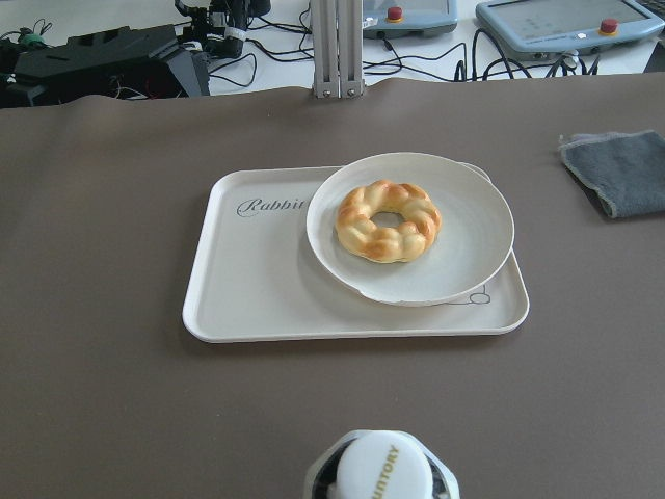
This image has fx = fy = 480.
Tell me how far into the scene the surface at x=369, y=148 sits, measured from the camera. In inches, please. 23.2 inches
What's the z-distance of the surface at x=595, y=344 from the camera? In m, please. 0.403 metres
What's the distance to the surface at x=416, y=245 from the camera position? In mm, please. 445 millimetres
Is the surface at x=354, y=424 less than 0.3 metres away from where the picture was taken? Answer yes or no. No
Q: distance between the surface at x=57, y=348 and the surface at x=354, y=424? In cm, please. 27.0 centimetres
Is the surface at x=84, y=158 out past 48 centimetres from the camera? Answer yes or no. Yes
